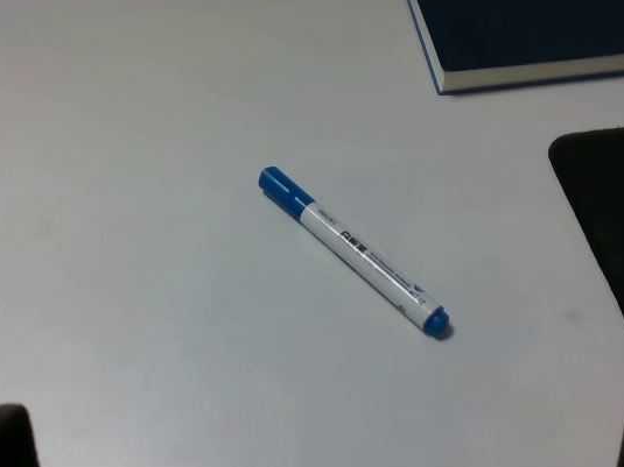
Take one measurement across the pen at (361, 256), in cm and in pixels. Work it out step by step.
True size ~ 14.0 cm
Edge pixels: (262, 171), (447, 331)
Size in the image = sqrt((447 - 262)**2 + (331 - 171)**2) = 245 px
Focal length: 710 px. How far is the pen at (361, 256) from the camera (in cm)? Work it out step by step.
Distance from the camera = focal length * true size / size in the image = 710 * 14.0 / 245 = 40.6 cm
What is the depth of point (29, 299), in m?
0.379
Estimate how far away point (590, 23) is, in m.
0.488
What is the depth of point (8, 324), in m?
0.371
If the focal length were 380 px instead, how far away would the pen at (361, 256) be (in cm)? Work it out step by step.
Distance from the camera = focal length * true size / size in the image = 380 * 14.0 / 245 = 21.7 cm
